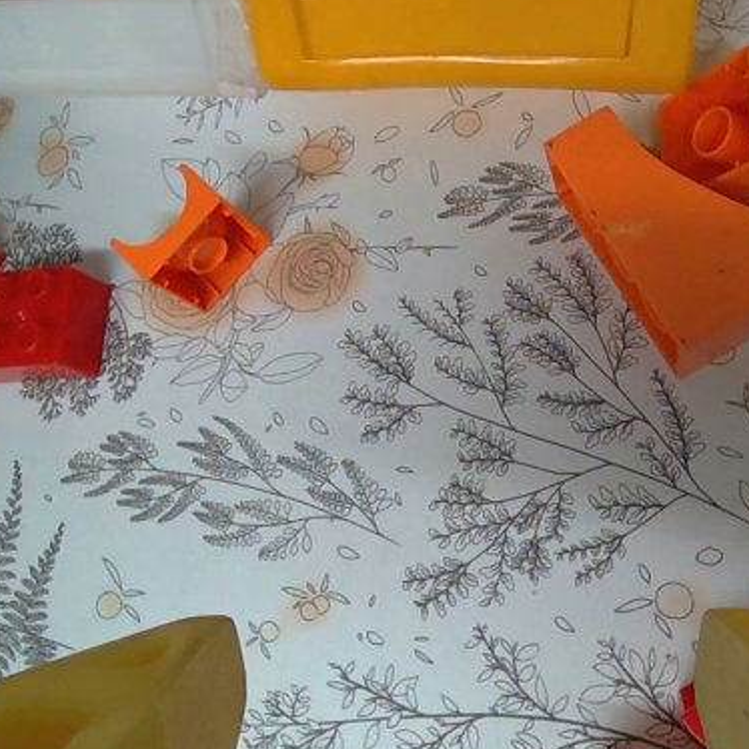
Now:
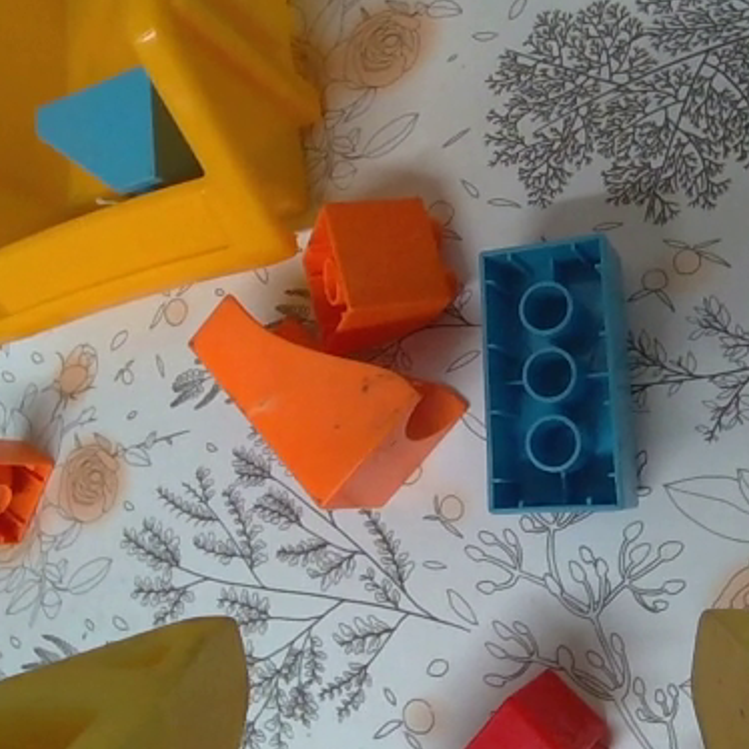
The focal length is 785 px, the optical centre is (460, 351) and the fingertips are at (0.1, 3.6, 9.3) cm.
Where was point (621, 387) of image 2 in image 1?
out of view
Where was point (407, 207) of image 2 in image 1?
out of view
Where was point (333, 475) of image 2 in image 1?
[704, 317]
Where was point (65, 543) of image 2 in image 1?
[265, 327]
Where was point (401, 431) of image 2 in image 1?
out of view
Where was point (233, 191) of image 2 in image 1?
out of view
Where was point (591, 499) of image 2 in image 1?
out of view
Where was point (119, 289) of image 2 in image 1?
[454, 69]
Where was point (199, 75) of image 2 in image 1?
out of view
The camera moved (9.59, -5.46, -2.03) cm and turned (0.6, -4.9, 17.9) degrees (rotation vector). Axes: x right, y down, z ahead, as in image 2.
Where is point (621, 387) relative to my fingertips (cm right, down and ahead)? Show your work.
Match in image 1: out of view, so can't triangulate
Depth ≈ 18.1 cm
Right of the camera = (x - centre x) * depth / focal length = (621 - 460) * 18.1 / 785 = 3.7 cm
Down from the camera = (y - centre y) * depth / focal length = (387 - 351) * 18.1 / 785 = 0.8 cm
Offset = (right, down, depth) - fingertips = (3.7, 0.8, 18.1) - (0.1, 3.6, 9.3) = (3.6, -2.8, 8.8) cm
Between the fingers? no
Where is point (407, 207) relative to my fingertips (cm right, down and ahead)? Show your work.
Match in image 1: out of view, so can't triangulate
Depth ≈ 21.4 cm
Right of the camera = (x - centre x) * depth / focal length = (407 - 460) * 21.4 / 785 = -1.4 cm
Down from the camera = (y - centre y) * depth / focal length = (207 - 351) * 21.4 / 785 = -3.9 cm
Offset = (right, down, depth) - fingertips = (-1.4, -3.9, 21.4) - (0.1, 3.6, 9.3) = (-1.5, -7.5, 12.1) cm
Between the fingers? no
